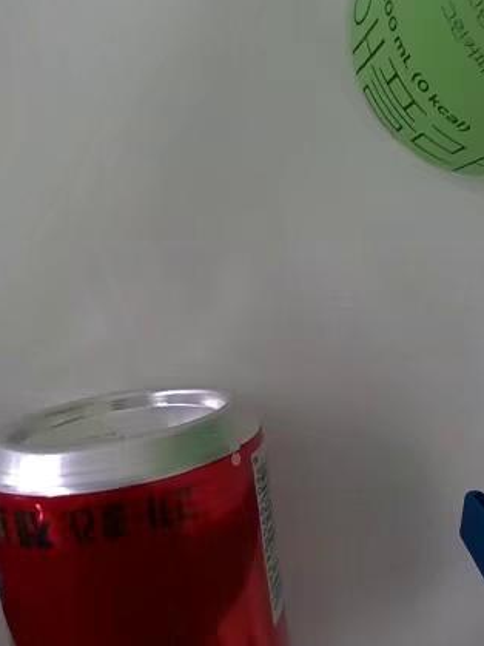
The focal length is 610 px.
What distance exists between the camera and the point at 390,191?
143mm

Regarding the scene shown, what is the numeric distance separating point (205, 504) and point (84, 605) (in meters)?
0.024

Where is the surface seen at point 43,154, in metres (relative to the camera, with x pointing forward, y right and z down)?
(0.136, -0.044, -0.038)

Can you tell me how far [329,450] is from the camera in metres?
0.146

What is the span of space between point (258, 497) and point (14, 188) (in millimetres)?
87

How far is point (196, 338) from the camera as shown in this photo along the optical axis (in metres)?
0.142

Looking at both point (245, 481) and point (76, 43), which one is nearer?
point (245, 481)

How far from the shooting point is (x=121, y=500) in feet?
0.292

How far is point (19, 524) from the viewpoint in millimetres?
92

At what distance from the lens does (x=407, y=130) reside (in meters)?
0.129

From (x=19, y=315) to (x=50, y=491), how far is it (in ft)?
0.197

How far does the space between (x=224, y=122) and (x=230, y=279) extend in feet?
0.117

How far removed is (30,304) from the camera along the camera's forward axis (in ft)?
0.454

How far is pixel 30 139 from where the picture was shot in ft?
0.446

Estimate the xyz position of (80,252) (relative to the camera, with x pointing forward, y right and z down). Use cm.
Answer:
(13.8, -3.7, -1.6)

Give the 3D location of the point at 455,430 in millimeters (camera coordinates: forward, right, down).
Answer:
(148, 53, 27)

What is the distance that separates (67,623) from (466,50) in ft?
0.351

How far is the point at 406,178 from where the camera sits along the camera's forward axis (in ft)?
0.469

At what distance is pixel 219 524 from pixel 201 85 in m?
0.096

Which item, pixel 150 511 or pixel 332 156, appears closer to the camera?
pixel 150 511

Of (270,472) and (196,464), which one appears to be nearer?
(196,464)
